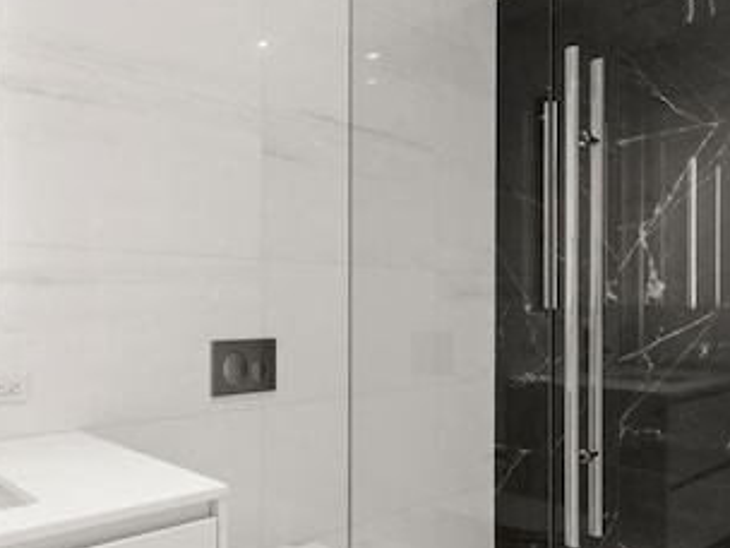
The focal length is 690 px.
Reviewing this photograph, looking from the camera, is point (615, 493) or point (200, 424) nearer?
point (200, 424)

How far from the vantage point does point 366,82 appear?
2.26 m

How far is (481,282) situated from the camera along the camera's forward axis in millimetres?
2200

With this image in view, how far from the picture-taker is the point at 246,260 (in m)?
1.89

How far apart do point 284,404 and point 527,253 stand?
835mm

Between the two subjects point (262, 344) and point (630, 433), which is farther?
point (630, 433)

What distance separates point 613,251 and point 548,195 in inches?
14.9

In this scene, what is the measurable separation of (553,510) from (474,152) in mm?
1093

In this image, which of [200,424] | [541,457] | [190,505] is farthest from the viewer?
[541,457]

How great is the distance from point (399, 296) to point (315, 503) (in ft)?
2.23

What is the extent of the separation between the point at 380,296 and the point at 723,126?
113 cm

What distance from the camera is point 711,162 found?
242 cm

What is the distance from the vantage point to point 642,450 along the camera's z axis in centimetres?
243

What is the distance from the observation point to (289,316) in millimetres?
2013

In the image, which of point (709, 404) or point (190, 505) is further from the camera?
point (709, 404)

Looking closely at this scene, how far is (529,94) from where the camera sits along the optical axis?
2.21 meters

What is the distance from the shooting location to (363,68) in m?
2.26

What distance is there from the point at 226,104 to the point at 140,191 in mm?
386

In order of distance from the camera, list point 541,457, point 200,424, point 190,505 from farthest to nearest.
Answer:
point 541,457, point 200,424, point 190,505

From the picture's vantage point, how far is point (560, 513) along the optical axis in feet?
7.03

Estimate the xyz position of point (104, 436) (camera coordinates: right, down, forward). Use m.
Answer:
(-0.60, 0.37, 1.49)

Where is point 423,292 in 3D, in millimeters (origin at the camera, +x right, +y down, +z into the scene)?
(161, 64, 2185)

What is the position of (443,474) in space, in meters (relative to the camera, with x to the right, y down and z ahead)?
(0.23, 0.63, 2.20)
